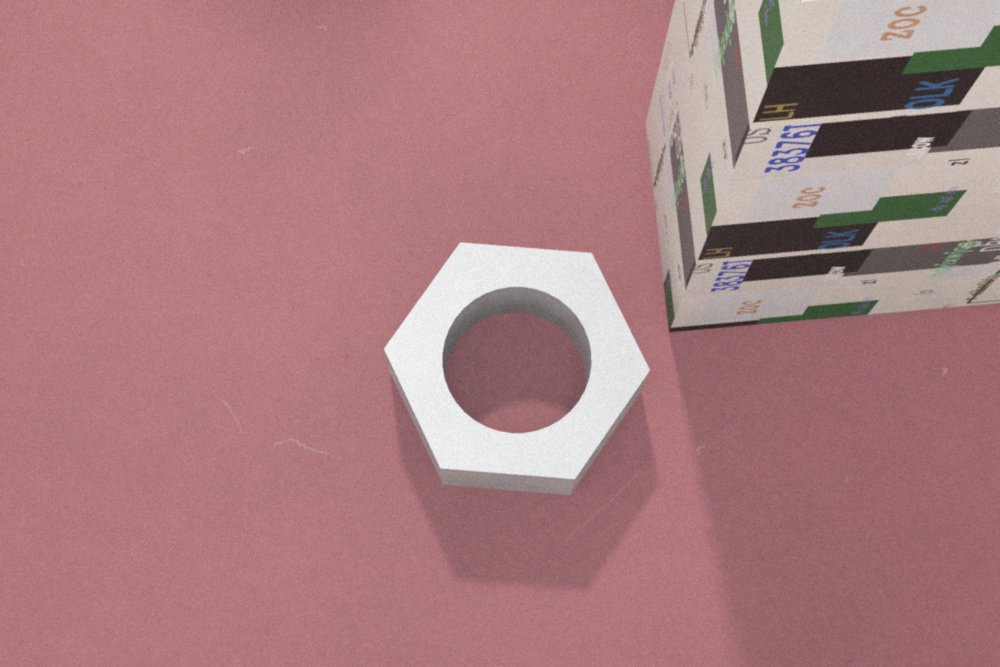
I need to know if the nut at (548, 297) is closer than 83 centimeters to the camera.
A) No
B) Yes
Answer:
B) Yes
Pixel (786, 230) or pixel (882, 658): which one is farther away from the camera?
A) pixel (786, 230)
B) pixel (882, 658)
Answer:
B) pixel (882, 658)
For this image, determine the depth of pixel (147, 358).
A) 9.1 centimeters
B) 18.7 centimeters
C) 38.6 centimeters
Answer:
C) 38.6 centimeters
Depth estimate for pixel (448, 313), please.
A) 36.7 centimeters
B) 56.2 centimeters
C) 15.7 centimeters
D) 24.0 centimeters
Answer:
A) 36.7 centimeters
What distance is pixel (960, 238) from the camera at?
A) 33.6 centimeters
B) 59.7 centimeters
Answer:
A) 33.6 centimeters
